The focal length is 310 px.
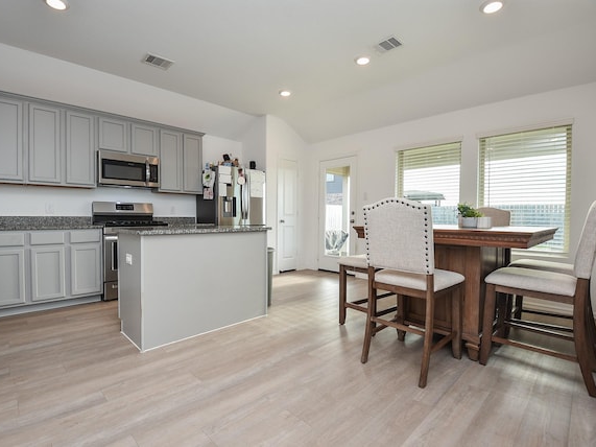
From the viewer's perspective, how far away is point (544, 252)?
3663mm

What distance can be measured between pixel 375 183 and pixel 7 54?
4.75 metres

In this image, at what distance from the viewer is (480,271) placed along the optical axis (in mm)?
2283

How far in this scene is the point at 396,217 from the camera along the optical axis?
2.03m

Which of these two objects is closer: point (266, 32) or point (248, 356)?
point (248, 356)

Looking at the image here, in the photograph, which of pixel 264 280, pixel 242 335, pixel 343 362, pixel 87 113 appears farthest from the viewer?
pixel 87 113

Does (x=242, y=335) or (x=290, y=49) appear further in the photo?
(x=290, y=49)

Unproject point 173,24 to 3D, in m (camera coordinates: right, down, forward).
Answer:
(-1.09, -1.74, 2.69)

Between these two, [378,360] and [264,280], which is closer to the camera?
[378,360]

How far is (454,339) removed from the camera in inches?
90.3

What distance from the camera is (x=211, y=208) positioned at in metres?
4.83

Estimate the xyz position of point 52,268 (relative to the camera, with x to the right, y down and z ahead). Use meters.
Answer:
(-2.69, 0.50, 3.32)

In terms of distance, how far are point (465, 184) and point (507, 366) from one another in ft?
8.45

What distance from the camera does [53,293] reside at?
333 cm

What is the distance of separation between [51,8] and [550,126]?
4.93 m

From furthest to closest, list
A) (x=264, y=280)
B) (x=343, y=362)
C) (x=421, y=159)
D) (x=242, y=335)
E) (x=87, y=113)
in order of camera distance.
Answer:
(x=421, y=159), (x=87, y=113), (x=264, y=280), (x=242, y=335), (x=343, y=362)

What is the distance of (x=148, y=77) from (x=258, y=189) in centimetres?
217

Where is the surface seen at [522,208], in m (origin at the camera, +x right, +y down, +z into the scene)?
(2.62, -0.18, 3.76)

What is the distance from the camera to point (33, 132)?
3.37 m

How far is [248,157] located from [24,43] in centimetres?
322

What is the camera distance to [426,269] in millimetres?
1950

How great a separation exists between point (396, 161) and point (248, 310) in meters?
3.23

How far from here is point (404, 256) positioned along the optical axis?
2036 mm
